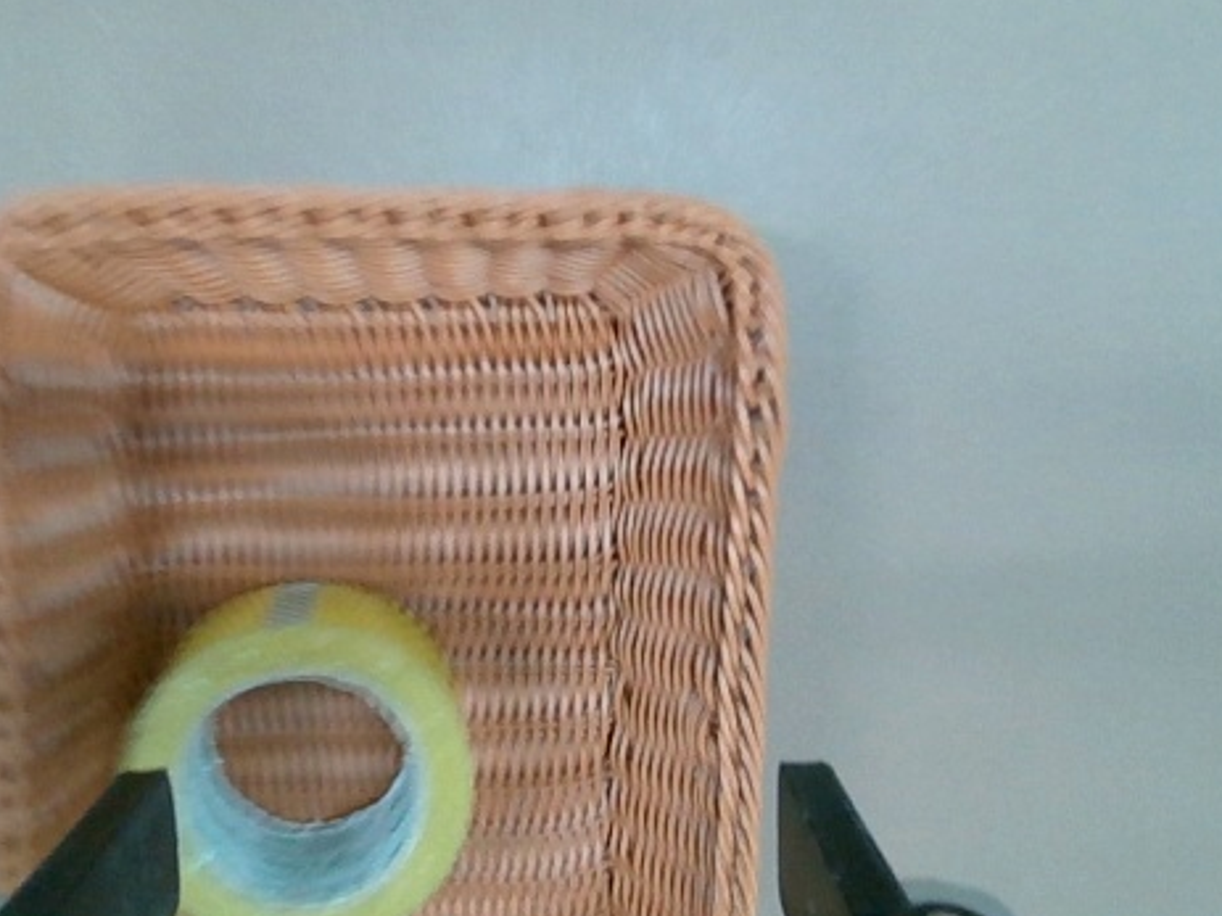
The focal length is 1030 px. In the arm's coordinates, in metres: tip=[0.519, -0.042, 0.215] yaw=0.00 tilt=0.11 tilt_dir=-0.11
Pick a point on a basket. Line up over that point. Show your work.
Basket: at (753, 539)
Going straight down, the gripper lands at: (449, 519)
Error right in the picture ≈ 0.091 m
Error up in the picture ≈ 0.001 m
Picture right, in the arm's axes = (cos(yaw), sin(yaw)) = (cos(0.00), sin(0.00)) = (1.000, 0.000)
Picture up, in the arm's axes = (-sin(yaw), cos(yaw)) = (0.000, 1.000)
Move = error right * picture right + error up * picture up = 0.091 * (1.000, 0.000) + 0.001 * (0.000, 1.000) = (0.091, 0.001) m
Target = tip + move = (0.519, -0.042) + (0.091, 0.001) = (0.610, -0.041) m
Distance to move = sqrt(0.091^2 + 0.001^2) = 0.091 m
Lined up to begin with (within 0.02 m)? 0.091 >= 0.02, so no
